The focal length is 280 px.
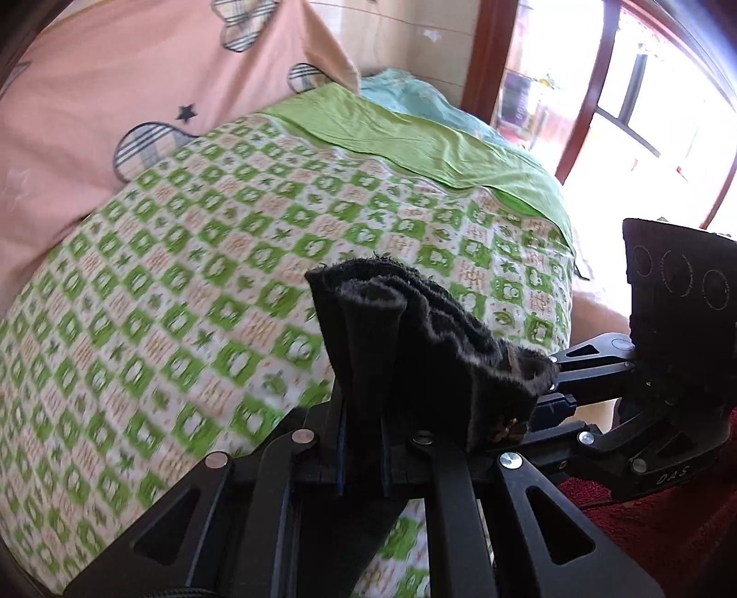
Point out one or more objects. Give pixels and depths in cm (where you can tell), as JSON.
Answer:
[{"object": "bedspread", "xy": [184, 276], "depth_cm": 30.5}, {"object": "window", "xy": [653, 92]}]

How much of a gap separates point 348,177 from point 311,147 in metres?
0.134

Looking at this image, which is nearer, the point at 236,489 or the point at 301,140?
the point at 236,489

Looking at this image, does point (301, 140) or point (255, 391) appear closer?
point (255, 391)

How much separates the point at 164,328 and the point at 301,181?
0.957 ft

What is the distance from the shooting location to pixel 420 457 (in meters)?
0.074

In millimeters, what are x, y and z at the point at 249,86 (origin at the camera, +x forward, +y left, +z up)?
(463, 259, 513)

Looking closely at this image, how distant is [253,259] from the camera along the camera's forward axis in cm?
32.2

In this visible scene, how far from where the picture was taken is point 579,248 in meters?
1.057

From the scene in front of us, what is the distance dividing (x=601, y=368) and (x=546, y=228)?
0.353 m

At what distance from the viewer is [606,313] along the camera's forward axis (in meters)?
0.831

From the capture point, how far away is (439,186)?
439 mm

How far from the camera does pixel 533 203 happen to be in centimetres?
41.1

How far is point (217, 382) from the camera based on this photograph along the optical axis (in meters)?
0.236

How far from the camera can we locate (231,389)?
0.771ft

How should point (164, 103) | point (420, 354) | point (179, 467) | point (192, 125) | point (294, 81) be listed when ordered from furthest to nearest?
point (294, 81), point (192, 125), point (164, 103), point (179, 467), point (420, 354)

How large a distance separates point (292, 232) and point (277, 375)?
0.188m

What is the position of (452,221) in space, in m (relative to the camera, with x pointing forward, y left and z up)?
(0.354, -0.120, 0.118)
